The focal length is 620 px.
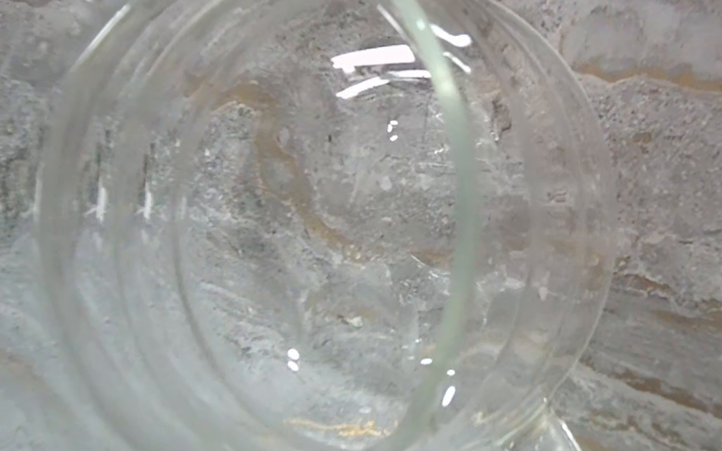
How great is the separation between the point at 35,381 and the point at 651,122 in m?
0.192

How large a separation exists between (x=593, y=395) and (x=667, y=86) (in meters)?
0.076

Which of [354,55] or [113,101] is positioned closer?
[354,55]

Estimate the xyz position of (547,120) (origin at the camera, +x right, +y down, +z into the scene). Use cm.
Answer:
(4.8, -2.6, 15.3)

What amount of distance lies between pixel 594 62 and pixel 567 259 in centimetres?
4.8

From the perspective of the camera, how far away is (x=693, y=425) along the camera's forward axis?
0.455 ft

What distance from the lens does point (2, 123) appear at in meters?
0.221

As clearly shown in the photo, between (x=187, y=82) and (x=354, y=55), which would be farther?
(x=187, y=82)

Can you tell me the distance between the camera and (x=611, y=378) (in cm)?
14.7

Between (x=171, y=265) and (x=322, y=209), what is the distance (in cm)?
4.9

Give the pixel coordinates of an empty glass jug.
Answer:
[511, 234]

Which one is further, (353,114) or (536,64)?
(353,114)

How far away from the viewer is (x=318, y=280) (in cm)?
17.9

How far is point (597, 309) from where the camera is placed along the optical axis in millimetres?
148

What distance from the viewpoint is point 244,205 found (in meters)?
0.188

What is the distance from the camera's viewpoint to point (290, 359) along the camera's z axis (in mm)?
183

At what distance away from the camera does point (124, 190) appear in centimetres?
20.4

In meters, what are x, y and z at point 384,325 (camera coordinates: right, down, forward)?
(0.008, 0.025, 0.172)
